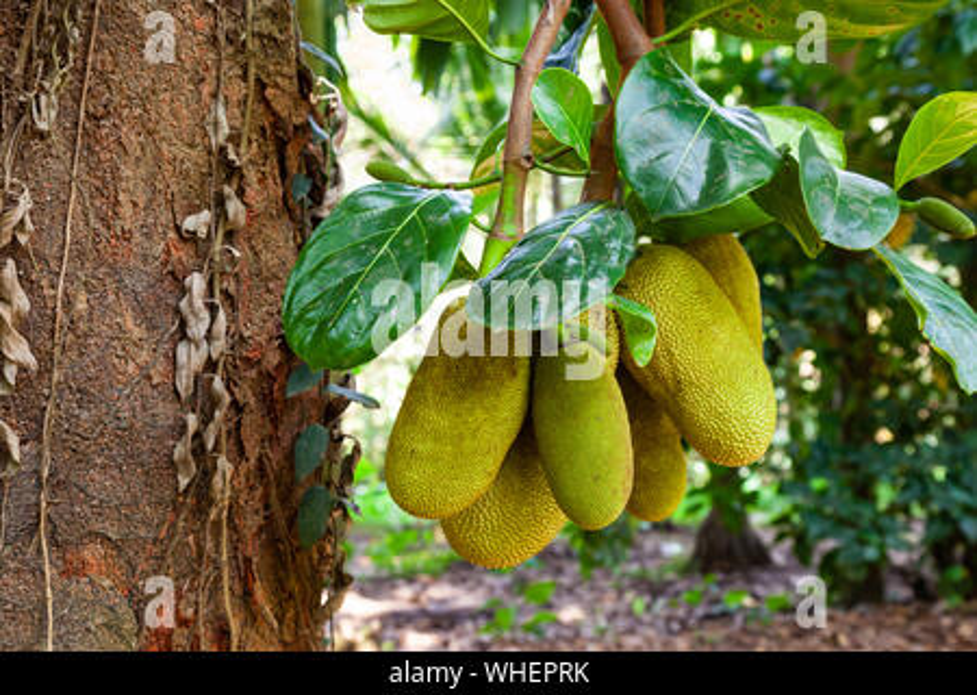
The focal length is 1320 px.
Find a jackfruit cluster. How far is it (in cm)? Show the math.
Location: (587, 413)
Endpoints: (400, 504), (760, 326)
Span in pixels = sqrt((760 - 400)^2 + (504 - 326)^2) = 402 px
Physical span ≈ 56.7 cm
Depth = focal length * physical span / span in pixels = 1320 * 56.7 / 402 = 186.2 cm
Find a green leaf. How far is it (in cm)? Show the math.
Location: (372, 270)
Endpoints: (296, 352), (448, 192)
Span in pixels = sqrt((448 - 296)^2 + (352 - 192)^2) = 221 px
Physical span ≈ 29.1 cm
Depth = focal length * physical span / span in pixels = 1320 * 29.1 / 221 = 173.8 cm
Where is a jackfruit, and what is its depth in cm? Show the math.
Location: (702, 359)
Endpoints: (650, 248), (747, 463)
Span in pixels = sqrt((747 - 650)^2 + (463 - 248)^2) = 236 px
Physical span ≈ 33.6 cm
Depth = focal length * physical span / span in pixels = 1320 * 33.6 / 236 = 187.9 cm
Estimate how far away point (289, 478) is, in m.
2.103
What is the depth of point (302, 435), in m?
2.102
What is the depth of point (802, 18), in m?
2.009
